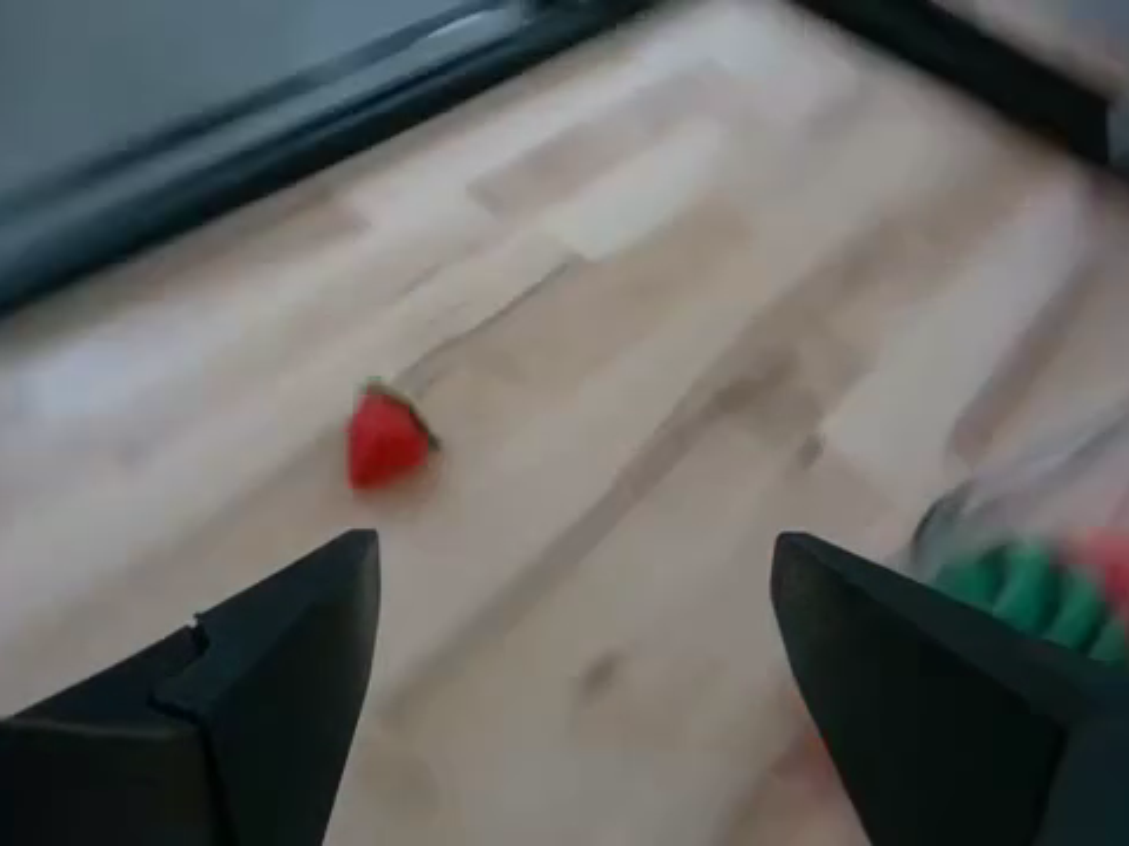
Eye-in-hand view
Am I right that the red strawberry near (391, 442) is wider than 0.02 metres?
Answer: yes
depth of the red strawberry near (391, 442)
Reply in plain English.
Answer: From the lens, the red strawberry near (391, 442) is about 0.300 metres away.
